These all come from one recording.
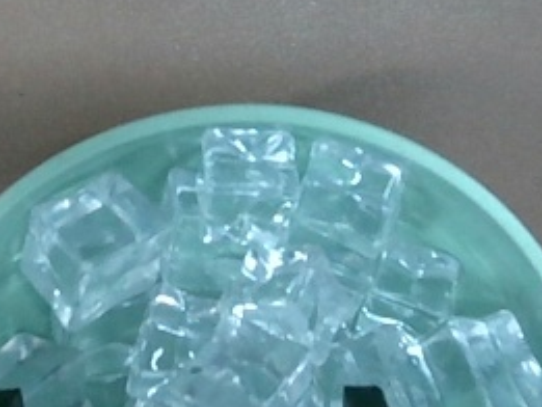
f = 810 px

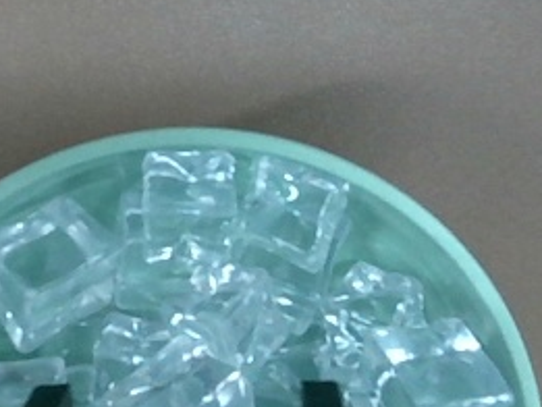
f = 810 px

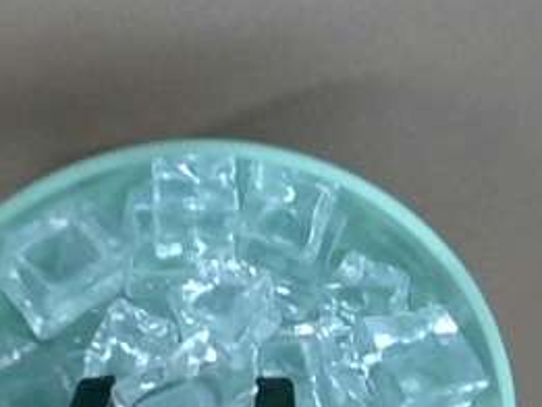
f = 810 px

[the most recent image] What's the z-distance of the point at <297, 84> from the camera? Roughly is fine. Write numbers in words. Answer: twenty-one centimetres
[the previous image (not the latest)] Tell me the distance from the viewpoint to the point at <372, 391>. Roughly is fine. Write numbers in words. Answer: eighteen centimetres
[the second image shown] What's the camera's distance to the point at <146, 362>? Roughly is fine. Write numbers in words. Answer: eighteen centimetres
